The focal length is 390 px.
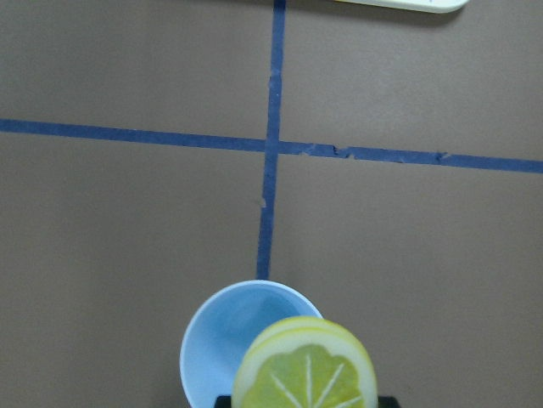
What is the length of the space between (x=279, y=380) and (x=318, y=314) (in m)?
0.070

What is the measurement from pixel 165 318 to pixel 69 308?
2.69 inches

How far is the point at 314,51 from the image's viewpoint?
1.030ft

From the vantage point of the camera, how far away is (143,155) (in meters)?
0.297

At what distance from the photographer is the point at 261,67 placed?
310 millimetres

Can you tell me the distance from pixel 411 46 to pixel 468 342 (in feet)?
0.753

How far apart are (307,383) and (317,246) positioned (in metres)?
0.162

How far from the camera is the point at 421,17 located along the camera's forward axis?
0.321 metres

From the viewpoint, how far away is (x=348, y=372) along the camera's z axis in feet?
0.438

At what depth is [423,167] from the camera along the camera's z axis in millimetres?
299

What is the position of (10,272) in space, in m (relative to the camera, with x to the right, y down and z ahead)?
(-0.188, 0.050, 0.280)

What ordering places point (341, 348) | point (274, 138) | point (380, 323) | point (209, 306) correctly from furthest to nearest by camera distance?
point (274, 138), point (380, 323), point (209, 306), point (341, 348)

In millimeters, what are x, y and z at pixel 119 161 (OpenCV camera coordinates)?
(-115, -31, 295)

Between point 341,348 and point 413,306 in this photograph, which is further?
point 413,306

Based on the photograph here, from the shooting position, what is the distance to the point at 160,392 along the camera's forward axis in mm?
268

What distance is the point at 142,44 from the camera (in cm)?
31.2

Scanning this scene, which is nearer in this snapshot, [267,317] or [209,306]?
[209,306]

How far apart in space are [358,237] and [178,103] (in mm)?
171

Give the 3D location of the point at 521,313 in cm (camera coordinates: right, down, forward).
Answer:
(17.9, 7.9, 28.2)

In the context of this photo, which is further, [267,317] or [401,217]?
[401,217]

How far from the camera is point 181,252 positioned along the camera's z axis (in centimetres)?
28.5

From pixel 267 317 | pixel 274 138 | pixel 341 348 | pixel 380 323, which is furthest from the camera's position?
pixel 274 138
